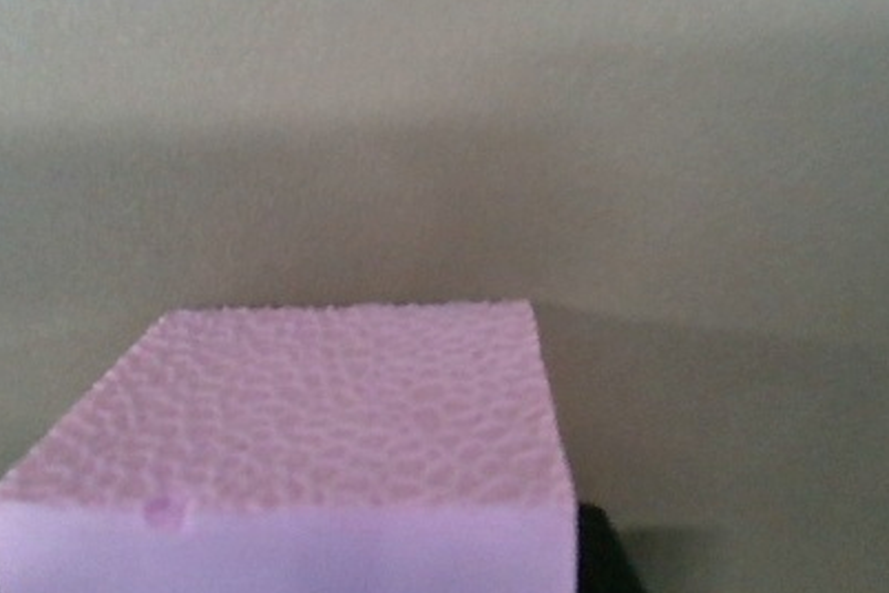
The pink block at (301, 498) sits 8.5 cm from the gripper's fingertips.
